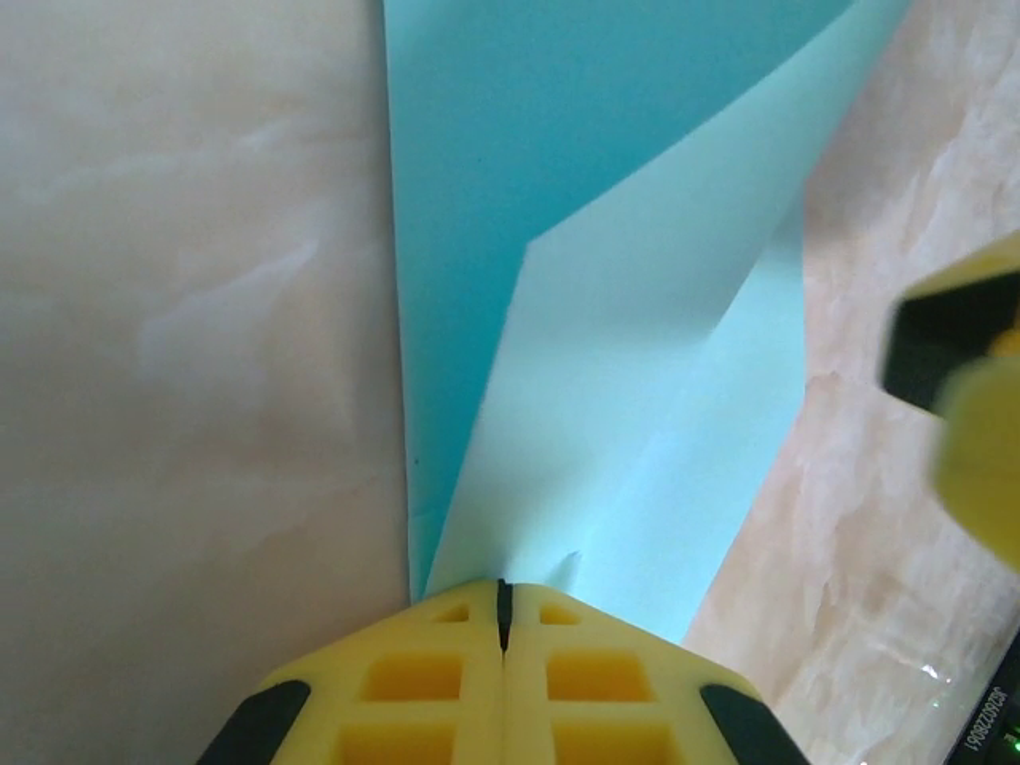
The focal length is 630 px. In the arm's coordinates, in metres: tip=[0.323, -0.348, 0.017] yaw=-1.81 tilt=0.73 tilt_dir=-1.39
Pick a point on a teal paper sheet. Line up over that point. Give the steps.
Teal paper sheet: pixel (603, 158)
Going straight down, the gripper lands at: (491, 607)
Error right in the picture ≈ 0.016 m
Error up in the picture ≈ 0.067 m
Picture right, in the arm's axes = (cos(yaw), sin(yaw)) = (cos(-1.81), sin(-1.81)) = (-0.237, -0.972)
Picture up, in the arm's axes = (-sin(yaw), cos(yaw)) = (0.972, -0.237)
Move = error right × picture right + error up × picture up = 0.016 × (-0.237, -0.972) + 0.067 × (0.972, -0.237) = (0.061, -0.031) m
Target = tip + move = (0.323, -0.348) + (0.061, -0.031) = (0.384, -0.379) m
Length of the move = √(0.061² + (-0.031)²) = 0.068 m
Lined up to begin with (within 0.02 m)? 0.068 ≥ 0.02, so no
